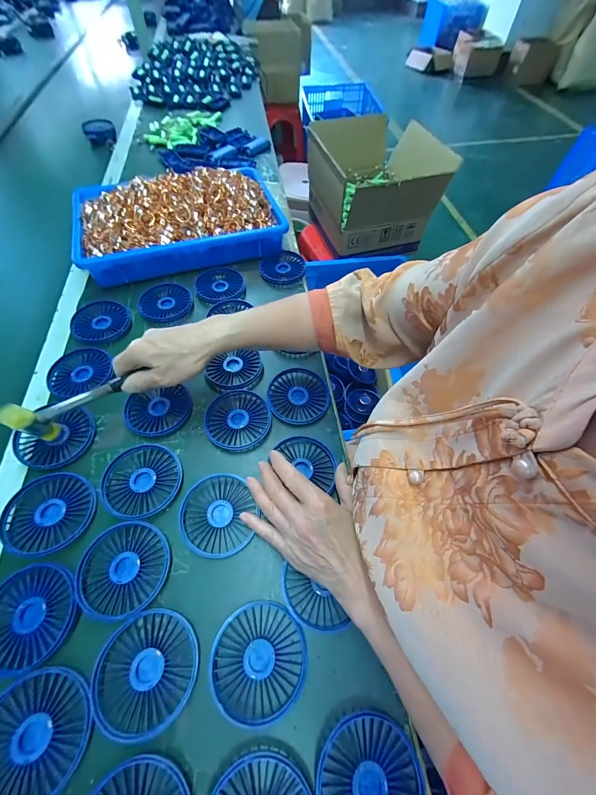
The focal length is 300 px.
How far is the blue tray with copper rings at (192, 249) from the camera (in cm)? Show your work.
Opposite edges: (71, 244), (287, 218)
True size ≈ 41.6 cm
Size in the image = √((287 - 71)² + (244 - 218)²) = 218 px
Distance from the camera = focal length · true size / size in the image = 300 · 41.6 / 218 = 57.2 cm
